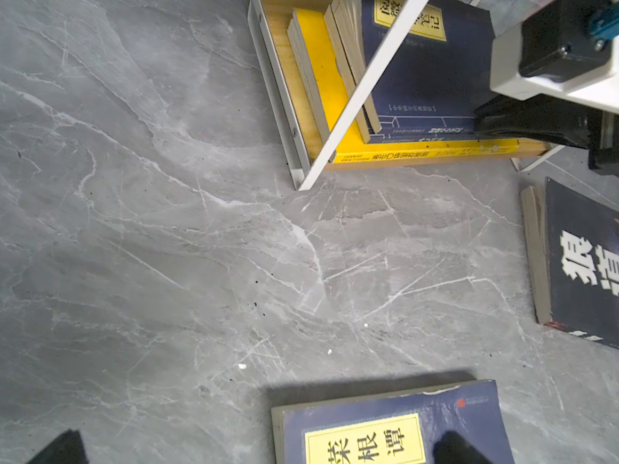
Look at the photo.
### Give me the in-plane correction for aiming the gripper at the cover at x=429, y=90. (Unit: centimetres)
13.4 cm right / 6.3 cm up

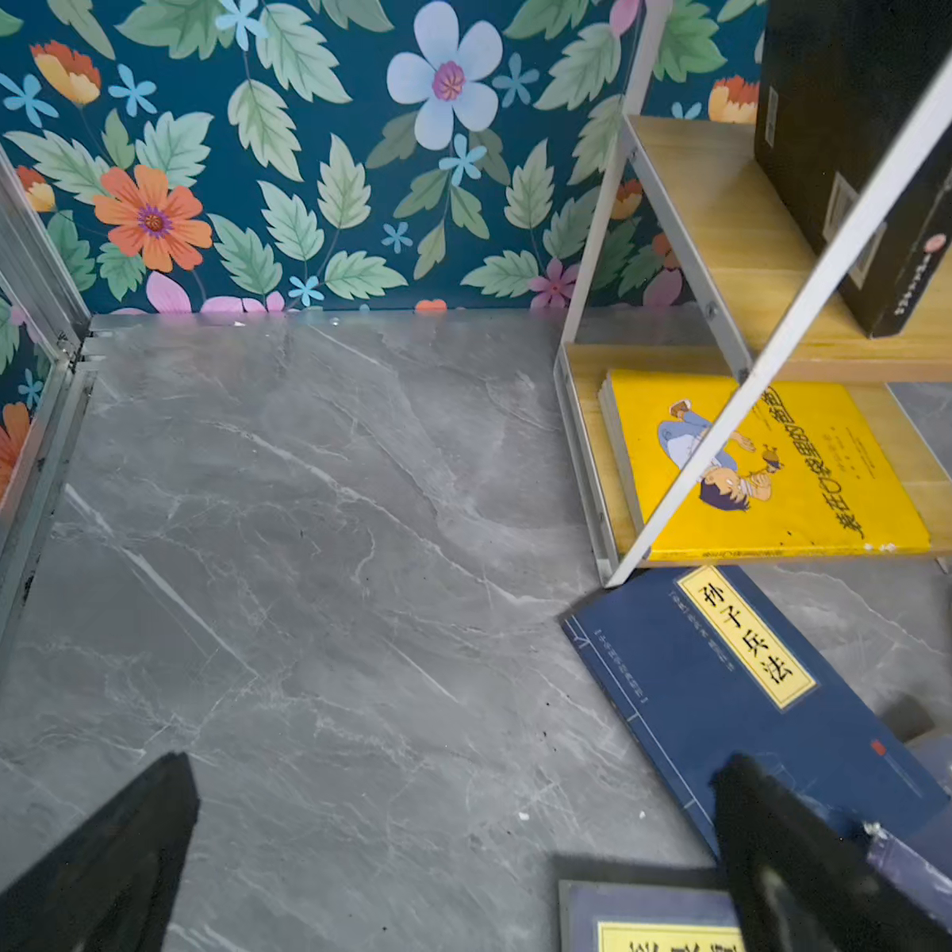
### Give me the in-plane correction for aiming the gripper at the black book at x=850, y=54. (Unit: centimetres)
14.7 cm right / 13.1 cm up

